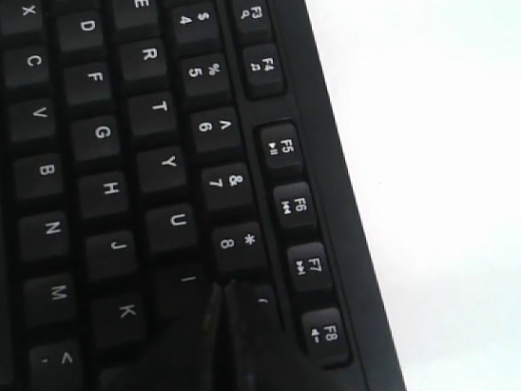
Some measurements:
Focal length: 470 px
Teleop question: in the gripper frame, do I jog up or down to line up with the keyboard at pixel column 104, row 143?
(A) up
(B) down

(A) up

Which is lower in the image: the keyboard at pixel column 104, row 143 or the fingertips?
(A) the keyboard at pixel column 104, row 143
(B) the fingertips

(B) the fingertips

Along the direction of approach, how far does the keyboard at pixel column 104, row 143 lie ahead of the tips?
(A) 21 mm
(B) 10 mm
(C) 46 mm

(C) 46 mm

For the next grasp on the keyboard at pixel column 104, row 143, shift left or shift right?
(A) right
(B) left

(B) left

